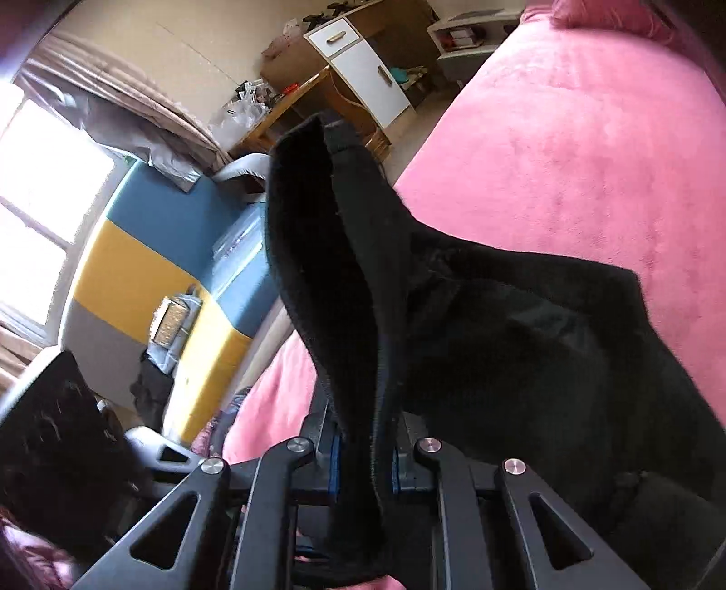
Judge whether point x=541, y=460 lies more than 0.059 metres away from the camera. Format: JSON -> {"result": true}
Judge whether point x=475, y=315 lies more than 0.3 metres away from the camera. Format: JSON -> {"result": false}
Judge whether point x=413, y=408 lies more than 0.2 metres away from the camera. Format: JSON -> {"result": false}
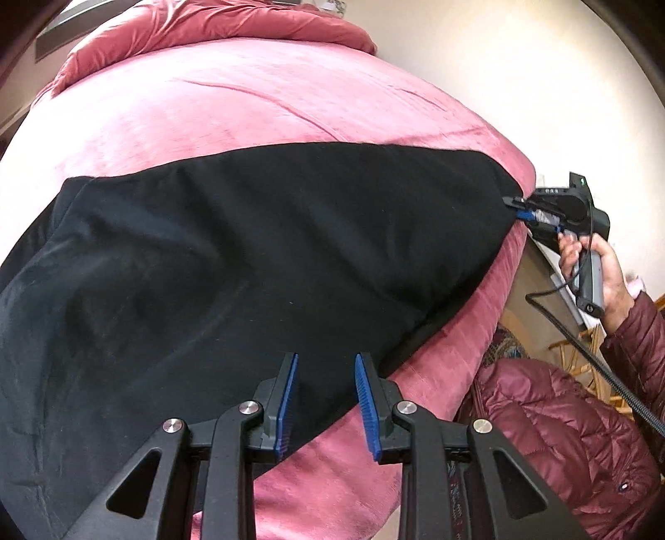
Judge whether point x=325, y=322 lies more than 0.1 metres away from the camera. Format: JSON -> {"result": true}
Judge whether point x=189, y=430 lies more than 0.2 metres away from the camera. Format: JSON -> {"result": false}
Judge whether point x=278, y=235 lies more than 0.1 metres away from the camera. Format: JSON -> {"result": true}
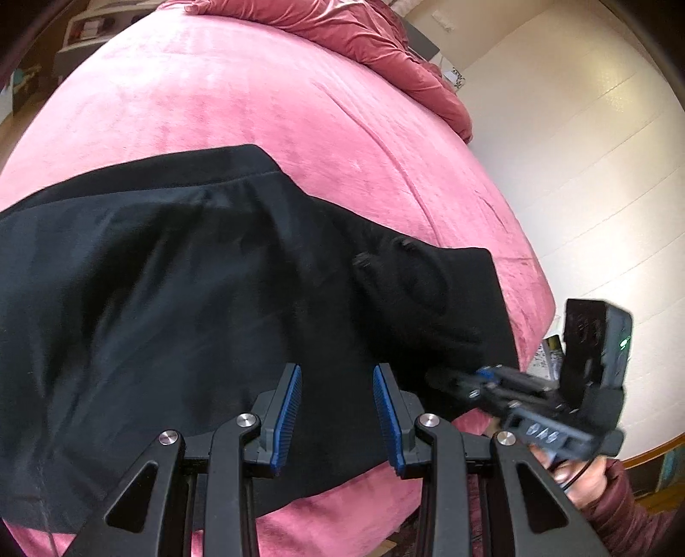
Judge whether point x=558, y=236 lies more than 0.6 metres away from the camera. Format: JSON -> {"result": true}
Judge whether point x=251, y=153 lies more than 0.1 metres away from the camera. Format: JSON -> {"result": true}
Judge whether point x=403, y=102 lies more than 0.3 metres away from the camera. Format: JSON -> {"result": true}
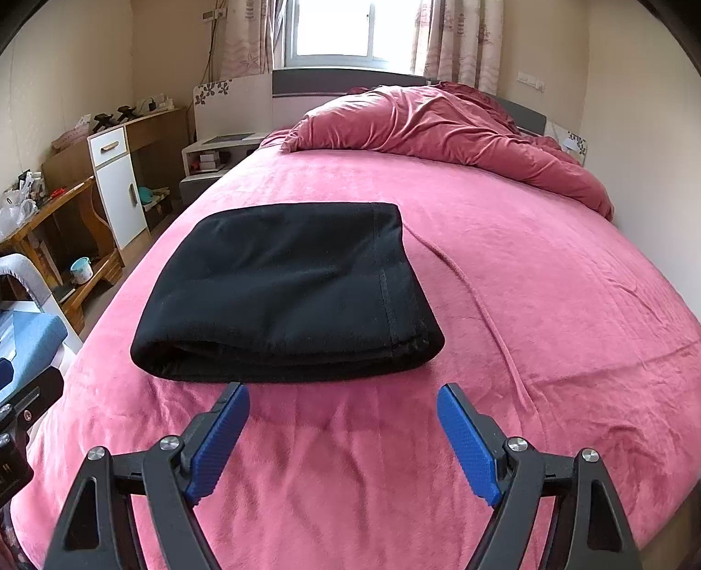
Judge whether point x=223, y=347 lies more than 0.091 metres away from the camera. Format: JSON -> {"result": true}
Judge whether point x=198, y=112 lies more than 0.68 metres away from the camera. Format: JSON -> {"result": true}
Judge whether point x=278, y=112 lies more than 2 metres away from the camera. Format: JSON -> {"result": false}
